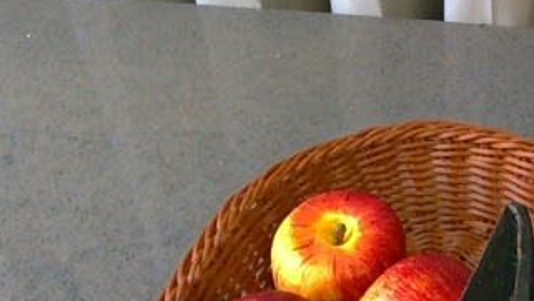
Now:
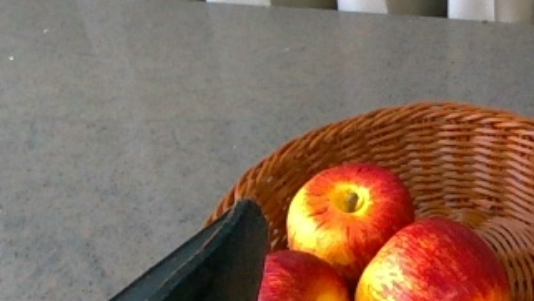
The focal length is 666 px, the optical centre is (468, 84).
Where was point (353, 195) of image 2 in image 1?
[341, 225]
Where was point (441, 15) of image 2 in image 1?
[437, 18]
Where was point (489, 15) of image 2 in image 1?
[487, 18]
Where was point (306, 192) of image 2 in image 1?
[292, 222]
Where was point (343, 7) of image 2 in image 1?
[336, 10]
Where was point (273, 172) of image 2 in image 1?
[258, 197]
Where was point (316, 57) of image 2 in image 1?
[308, 64]
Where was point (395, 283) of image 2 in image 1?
out of view
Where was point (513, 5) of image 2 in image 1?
[511, 8]
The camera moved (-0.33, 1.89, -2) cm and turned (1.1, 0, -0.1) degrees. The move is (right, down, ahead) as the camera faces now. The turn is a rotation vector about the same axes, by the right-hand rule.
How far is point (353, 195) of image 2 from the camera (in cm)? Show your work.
Match in image 1: (341, 225)
Lens distortion: small
With the camera's turn undone = (341, 225) rotated by (-1.1, 0, 0.1) degrees = (340, 238)
Disparity in y = 238 − 195 = 43 px
Pixels from centre = 238 − 84 = 154 px
Depth = (focal length × move down − pixels from centre × move ahead) ÷ disparity = (666 × 1.89 − 154 × (-2)) ÷ 43 = (1258.74 − (-308)) ÷ 43 = 1566.74 ÷ 43 = 36.4 cm
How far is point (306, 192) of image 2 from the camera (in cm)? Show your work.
Match in image 1: (292, 222)
Lens distortion: small
With the camera's turn undone = (292, 222) rotated by (-1.1, 0, 0.1) degrees = (291, 235)
Disparity in y = 235 − 192 = 43 px
Pixels from centre = 235 − 84 = 151 px
Depth = (focal length × move down − pixels from centre × move ahead) ÷ disparity = (666 × 1.89 − 151 × (-2)) ÷ 43 = (1258.74 − (-302)) ÷ 43 = 1560.74 ÷ 43 = 36.3 cm
